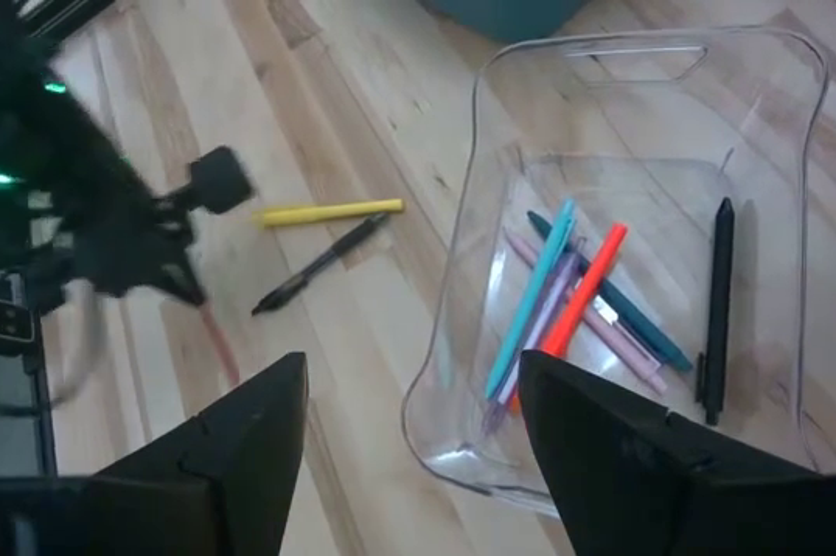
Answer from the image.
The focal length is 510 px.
Query: Compute the distance along the gripper's forward axis from the finger tips to the yellow highlighter.
Result: The axial distance from the jaws to the yellow highlighter is 336 mm.
Query: Should the hand be moved left or right to match up with the orange-red pen @ [561, 331]?
Result: To line up with the orange-red pen @ [561, 331], the gripper must shift right.
Query: How far forward of the tool tip is the black pen @ [275, 300], along the tool axis?
Result: To be level with the black pen @ [275, 300], the gripper must still advance 295 mm.
